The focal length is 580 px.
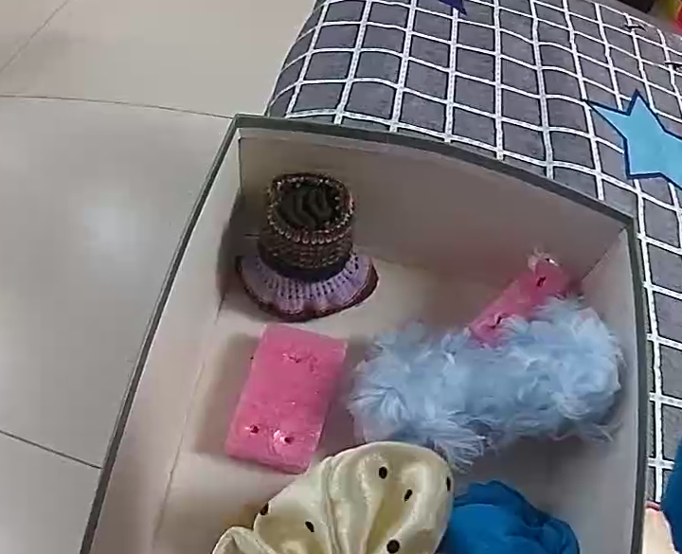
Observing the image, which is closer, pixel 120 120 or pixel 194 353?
pixel 194 353

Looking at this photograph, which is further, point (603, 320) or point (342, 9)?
point (342, 9)

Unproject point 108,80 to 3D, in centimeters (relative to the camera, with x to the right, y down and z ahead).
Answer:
(-52.5, -49.1, 124.4)

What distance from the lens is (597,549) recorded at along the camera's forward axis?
0.209 m

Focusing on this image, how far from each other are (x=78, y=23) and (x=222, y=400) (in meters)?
1.493

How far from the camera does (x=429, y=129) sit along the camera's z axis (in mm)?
409

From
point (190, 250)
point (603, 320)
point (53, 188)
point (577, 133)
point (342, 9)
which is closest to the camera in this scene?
point (190, 250)

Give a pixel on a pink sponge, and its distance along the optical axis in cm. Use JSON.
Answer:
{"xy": [521, 290], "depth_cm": 29.4}

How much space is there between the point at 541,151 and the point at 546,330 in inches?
8.34

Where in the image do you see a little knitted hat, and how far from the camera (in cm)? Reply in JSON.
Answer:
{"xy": [308, 241], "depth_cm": 26.4}

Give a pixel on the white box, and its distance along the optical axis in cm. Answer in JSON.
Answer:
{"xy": [151, 356], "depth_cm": 20.5}

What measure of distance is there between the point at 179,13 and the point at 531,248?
1395 mm

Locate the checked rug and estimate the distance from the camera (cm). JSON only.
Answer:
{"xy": [530, 61], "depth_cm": 47.9}

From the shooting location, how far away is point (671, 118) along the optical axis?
18.68 inches

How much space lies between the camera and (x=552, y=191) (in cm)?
27.2

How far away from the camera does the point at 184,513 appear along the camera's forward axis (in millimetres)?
257

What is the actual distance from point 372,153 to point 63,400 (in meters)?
0.771

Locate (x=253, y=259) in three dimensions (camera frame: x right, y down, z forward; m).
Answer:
(-0.045, -0.010, 0.304)

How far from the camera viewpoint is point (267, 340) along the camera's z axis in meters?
0.290

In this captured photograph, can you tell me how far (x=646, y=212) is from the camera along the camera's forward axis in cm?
40.0

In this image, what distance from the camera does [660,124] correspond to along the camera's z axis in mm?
467
